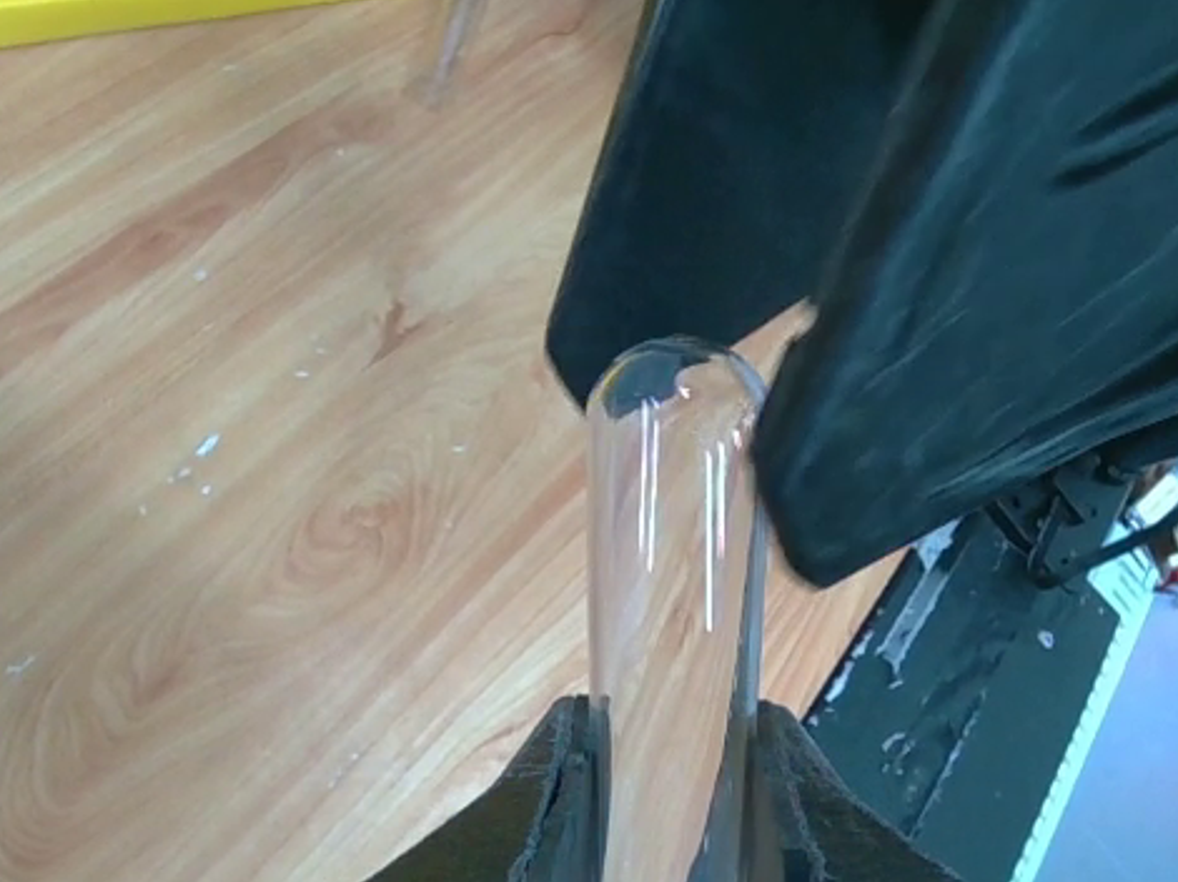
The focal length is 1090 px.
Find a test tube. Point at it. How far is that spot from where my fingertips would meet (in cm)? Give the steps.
Where the fingertips would meet: at (673, 723), depth: about 14.9 cm
Test tube: at (675, 399), depth: about 11.6 cm
Forward = object depth - fingertip depth = 11.6 - 14.9 = -3.3 cm
Right of the fingertips: about 0.1 cm
Down from the fingertips: about -3.9 cm
Straight-line distance = sqrt(forward^2 + right^2 + down^2) = sqrt((-3.3)^2 + 0.1^2 + (-3.9)^2) = 5.1 cm
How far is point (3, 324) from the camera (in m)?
0.29
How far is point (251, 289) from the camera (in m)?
0.33
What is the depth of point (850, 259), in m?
0.08
